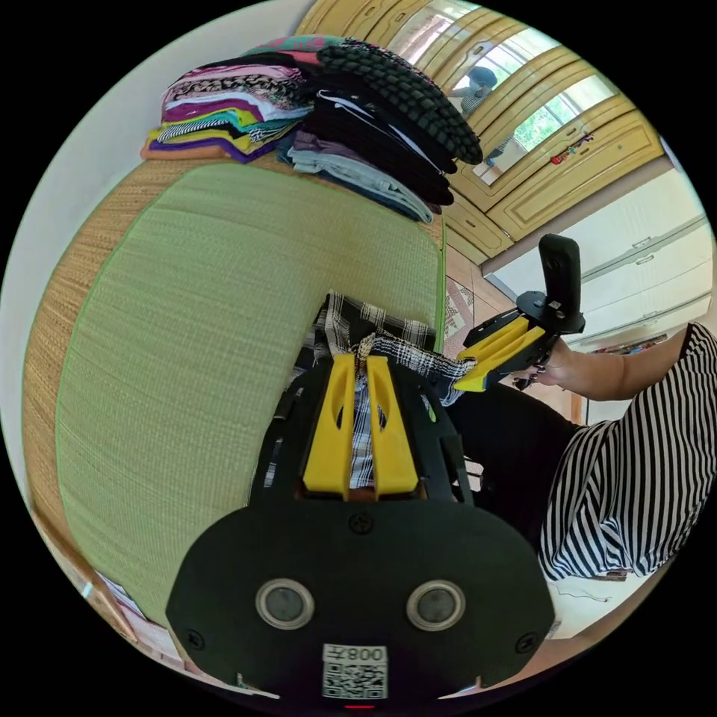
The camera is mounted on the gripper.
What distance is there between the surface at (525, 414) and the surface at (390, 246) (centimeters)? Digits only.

49.0

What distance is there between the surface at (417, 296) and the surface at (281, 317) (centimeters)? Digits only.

29.1

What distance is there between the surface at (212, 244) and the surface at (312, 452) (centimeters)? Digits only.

44.8

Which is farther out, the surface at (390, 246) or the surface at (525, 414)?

surface at (390, 246)

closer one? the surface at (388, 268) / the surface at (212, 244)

surface at (212, 244)

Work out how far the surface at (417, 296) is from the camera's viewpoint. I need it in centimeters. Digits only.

44.7

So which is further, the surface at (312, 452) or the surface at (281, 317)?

surface at (281, 317)

